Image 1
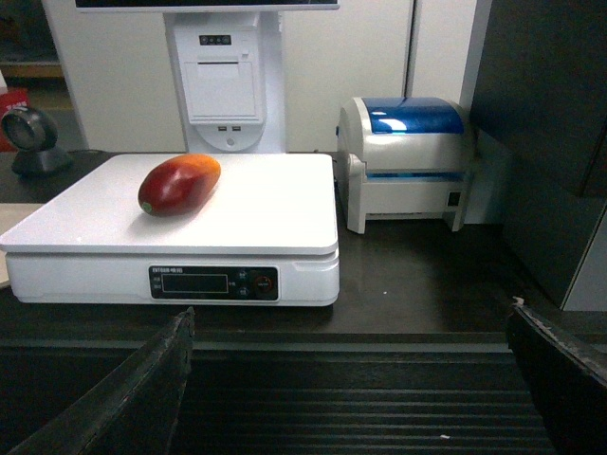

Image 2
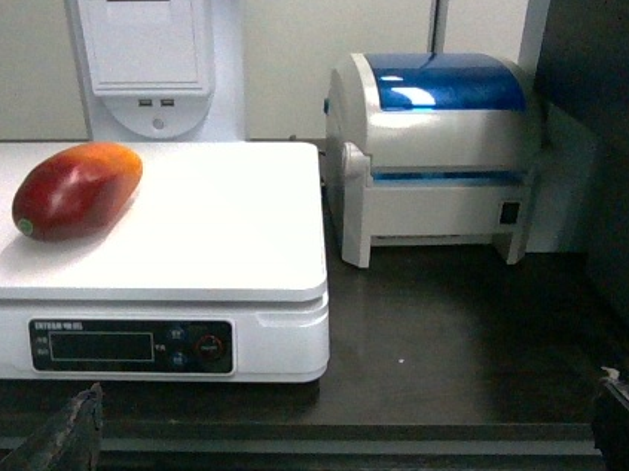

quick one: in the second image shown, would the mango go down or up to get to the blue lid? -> up
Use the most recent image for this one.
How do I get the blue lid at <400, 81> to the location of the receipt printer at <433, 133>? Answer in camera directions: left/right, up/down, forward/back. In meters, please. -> right by 0.024, down by 0.048, back by 0.014
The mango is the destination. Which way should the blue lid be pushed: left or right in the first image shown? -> left
